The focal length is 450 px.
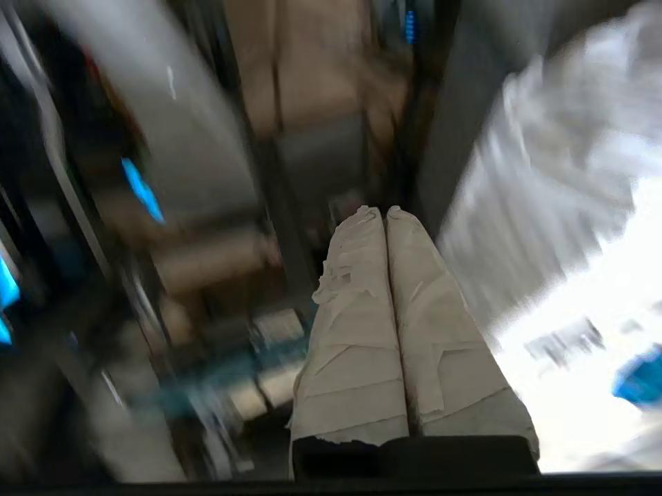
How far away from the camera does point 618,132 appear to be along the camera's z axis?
20.18 inches

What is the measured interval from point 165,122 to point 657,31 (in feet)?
2.091

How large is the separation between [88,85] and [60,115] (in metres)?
0.054

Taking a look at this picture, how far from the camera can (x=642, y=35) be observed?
54.5 centimetres

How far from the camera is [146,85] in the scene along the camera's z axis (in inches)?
20.84

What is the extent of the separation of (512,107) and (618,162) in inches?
5.65

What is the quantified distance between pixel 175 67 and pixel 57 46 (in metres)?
0.123

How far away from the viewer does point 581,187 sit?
0.541 m

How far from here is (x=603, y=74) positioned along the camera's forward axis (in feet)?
1.757

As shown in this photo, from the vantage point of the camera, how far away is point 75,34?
46.8 cm

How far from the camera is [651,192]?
1.620 feet

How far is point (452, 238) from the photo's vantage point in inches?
35.41

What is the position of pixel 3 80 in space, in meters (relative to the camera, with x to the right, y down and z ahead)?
(-0.366, -0.187, 0.504)

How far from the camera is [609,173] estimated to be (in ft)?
1.692

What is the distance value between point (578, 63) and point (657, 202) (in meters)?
0.199

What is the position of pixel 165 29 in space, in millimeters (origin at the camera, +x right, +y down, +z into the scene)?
(-178, -237, 484)

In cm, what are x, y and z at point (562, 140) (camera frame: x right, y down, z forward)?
(28.8, -13.5, 54.3)
